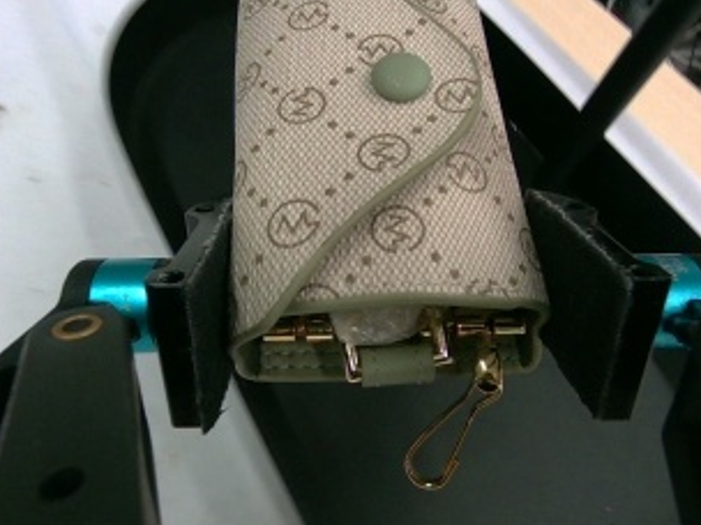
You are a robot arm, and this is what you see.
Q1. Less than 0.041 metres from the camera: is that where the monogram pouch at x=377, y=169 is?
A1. no

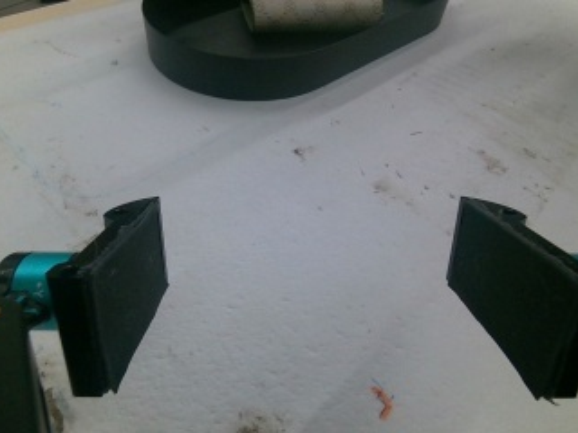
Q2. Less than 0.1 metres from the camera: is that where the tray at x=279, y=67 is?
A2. no

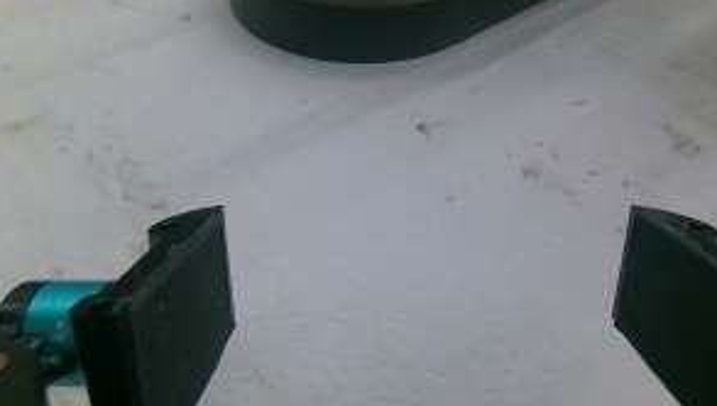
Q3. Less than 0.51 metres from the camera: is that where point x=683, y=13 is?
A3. yes

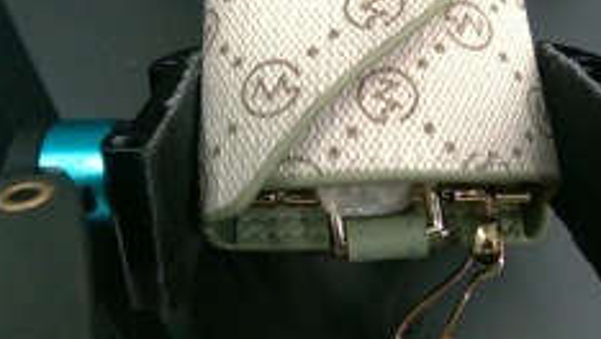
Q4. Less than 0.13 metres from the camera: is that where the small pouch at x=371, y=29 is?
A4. yes

